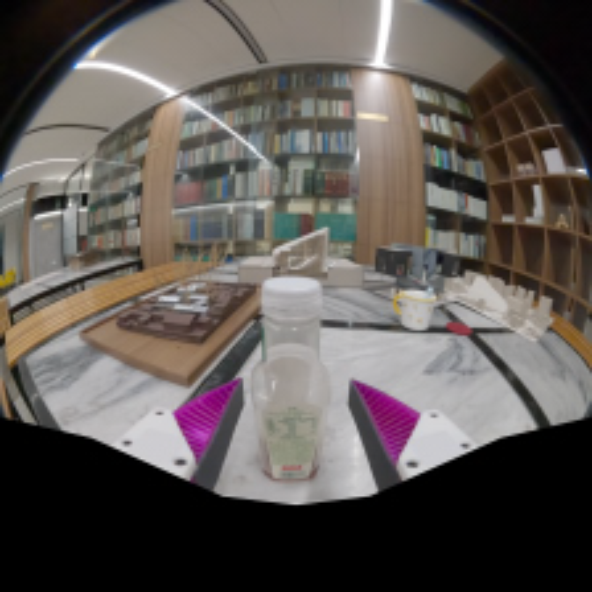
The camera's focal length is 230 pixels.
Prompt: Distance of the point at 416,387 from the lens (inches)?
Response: 13.3 in

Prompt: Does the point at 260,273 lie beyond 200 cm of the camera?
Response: no

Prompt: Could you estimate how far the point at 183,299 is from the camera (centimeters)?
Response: 60.2 cm

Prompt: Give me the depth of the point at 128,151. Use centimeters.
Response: 242.2 cm

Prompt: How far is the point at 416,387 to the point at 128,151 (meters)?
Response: 4.460 m

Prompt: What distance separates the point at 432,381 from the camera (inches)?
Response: 13.5 in

